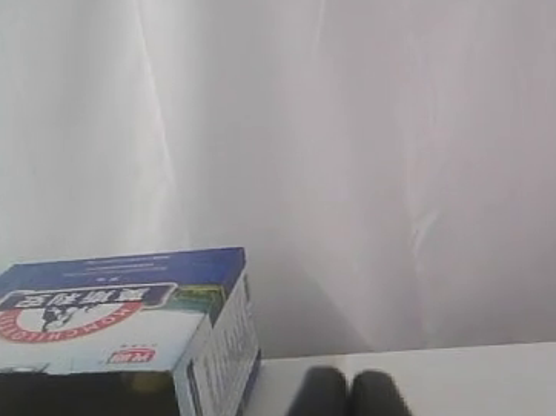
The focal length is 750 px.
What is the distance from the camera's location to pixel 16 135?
0.855 m

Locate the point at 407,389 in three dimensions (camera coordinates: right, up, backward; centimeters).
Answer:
(12.4, -17.4, -71.6)

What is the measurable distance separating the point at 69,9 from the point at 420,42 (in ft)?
1.165

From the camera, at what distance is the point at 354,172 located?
79.2 centimetres

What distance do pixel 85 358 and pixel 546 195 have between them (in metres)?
0.480

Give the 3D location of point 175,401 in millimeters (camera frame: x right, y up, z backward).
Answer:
(-72, -138, -549)

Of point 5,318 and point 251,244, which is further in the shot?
point 251,244

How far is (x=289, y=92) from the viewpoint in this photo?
778 millimetres

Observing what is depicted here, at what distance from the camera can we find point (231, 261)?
71.9 cm

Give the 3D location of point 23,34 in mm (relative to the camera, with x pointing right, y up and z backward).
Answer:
(-259, 178, -816)

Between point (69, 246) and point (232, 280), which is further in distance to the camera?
point (69, 246)

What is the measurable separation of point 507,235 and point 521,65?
0.179 metres

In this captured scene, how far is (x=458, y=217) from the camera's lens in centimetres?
79.2

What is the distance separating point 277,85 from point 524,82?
24.9cm

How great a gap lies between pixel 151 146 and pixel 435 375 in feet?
1.253

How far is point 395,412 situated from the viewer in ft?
0.322

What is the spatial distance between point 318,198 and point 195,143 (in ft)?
0.465

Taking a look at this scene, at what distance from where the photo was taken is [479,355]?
0.750m

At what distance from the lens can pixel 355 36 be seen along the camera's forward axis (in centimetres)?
75.2

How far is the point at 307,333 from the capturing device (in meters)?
0.854
